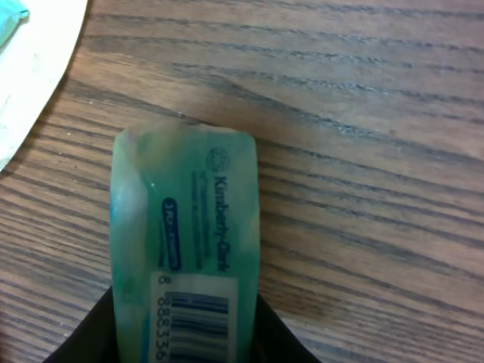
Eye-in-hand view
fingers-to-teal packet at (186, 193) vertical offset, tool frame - Up 1.6 inches.
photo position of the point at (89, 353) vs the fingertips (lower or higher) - Lower.
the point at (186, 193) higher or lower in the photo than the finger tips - Higher.
